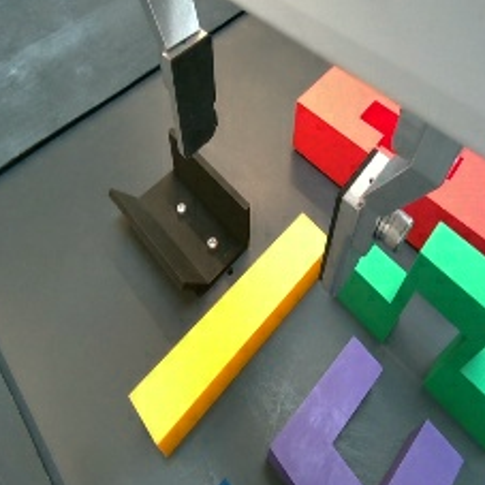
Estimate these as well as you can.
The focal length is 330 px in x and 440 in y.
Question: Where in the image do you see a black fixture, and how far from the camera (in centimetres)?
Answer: (184, 218), 36.2 centimetres

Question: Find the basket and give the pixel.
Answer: basket not visible

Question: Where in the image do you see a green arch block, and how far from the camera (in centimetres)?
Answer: (432, 295), 23.8 centimetres

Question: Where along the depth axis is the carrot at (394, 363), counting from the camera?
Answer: not in frame

